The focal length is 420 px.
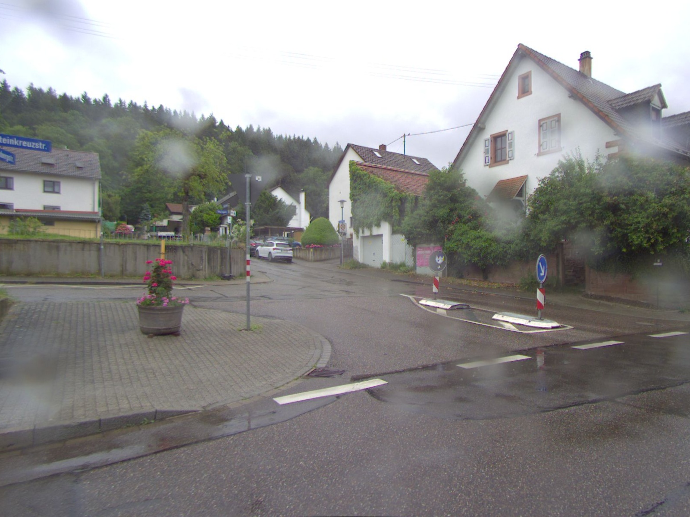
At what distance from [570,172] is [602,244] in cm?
296

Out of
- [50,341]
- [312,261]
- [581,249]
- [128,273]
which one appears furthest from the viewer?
[312,261]

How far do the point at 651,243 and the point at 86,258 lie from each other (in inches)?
761

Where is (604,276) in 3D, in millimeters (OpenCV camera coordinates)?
(9923, 670, 16072)

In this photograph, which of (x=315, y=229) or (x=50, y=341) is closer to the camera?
(x=50, y=341)

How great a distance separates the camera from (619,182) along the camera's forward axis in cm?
1432

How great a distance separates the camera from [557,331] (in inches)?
395

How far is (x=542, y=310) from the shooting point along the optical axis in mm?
10248

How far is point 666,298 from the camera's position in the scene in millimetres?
14413

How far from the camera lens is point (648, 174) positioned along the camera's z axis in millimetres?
14110

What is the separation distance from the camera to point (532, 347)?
402 inches

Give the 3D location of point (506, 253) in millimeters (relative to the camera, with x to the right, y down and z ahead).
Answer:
(7275, -224, 19063)

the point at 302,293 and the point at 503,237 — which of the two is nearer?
the point at 302,293

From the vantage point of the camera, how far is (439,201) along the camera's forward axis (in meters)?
22.2

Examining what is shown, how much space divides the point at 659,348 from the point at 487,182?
11.1 metres

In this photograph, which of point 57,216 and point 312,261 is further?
point 57,216

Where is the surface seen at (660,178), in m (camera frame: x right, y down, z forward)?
(10.53, -2.57, 13.99)

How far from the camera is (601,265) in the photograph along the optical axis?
633 inches

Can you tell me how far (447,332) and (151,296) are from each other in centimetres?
876

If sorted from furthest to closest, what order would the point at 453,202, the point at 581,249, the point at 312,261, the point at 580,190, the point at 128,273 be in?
the point at 312,261, the point at 453,202, the point at 581,249, the point at 128,273, the point at 580,190

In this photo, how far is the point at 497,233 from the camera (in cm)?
1922

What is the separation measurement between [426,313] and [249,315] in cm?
646

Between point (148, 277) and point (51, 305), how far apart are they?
2397 millimetres
